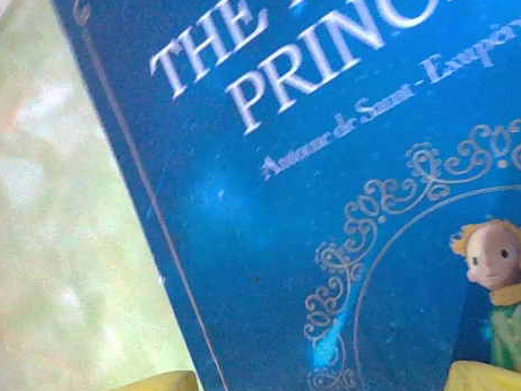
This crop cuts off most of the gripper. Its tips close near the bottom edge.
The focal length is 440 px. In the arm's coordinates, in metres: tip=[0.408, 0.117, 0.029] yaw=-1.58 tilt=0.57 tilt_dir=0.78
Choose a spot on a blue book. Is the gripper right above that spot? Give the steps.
Blue book: pixel (405, 170)
Going straight down, the gripper lands at: (340, 373)
Offset right in the image ≈ 0.017 m
Offset up in the image ≈ 0.045 m
Image right, in the arm's axes = (cos(yaw), sin(yaw)) = (cos(-1.58), sin(-1.58)) = (-0.009, -1.000)
Image up, in the arm's axes = (-sin(yaw), cos(yaw)) = (1.000, -0.009)
Move = offset right · image right + offset up · image up = 0.017 · (-0.009, -1.000) + 0.045 · (1.000, -0.009) = (0.045, -0.017) m
Target = tip + move = (0.408, 0.117) + (0.045, -0.017) = (0.453, 0.100) m
Length of the move = √(0.045² + (-0.017)²) = 0.048 m
Lined up (within 0.02 m)? 0.048 ≥ 0.02, so no
